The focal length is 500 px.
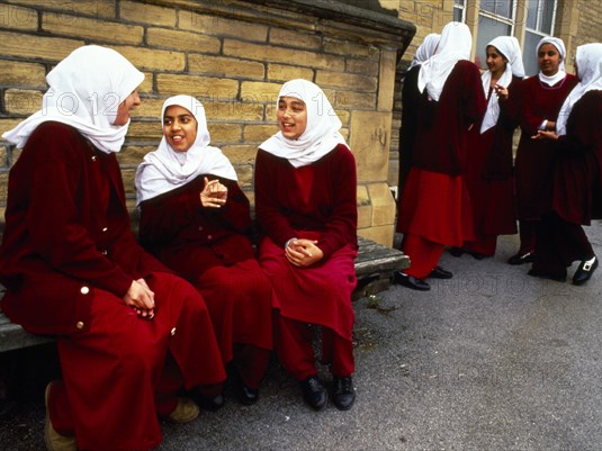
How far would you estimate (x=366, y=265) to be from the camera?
2.95 m

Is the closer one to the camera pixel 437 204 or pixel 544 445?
pixel 544 445

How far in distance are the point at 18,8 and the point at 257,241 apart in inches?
69.6

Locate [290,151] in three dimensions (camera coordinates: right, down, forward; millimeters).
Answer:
(-58, -424, 2834)

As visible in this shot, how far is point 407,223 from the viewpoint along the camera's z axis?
13.6 ft

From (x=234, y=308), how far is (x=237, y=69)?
1.59m

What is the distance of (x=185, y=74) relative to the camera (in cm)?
292

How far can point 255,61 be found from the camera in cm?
319

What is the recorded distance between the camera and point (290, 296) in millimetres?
2467

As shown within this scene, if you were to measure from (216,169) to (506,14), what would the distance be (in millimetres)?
6982

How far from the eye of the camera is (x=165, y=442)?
2135 millimetres

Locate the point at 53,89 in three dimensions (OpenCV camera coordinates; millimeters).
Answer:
(-982, -540, 1971)

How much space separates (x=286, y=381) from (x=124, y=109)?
1586 mm

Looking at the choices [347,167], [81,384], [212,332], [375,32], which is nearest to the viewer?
[81,384]

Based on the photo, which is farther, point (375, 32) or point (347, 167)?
point (375, 32)

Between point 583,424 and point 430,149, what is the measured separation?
2.26 metres

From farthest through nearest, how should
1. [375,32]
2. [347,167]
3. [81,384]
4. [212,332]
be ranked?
1. [375,32]
2. [347,167]
3. [212,332]
4. [81,384]

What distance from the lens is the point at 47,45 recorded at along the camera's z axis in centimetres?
247

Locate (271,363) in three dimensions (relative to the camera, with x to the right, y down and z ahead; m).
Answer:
(-0.17, 0.79, 2.84)

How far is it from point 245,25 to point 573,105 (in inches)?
111

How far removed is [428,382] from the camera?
8.79ft

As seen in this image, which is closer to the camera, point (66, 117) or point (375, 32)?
point (66, 117)

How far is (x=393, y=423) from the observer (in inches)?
91.7
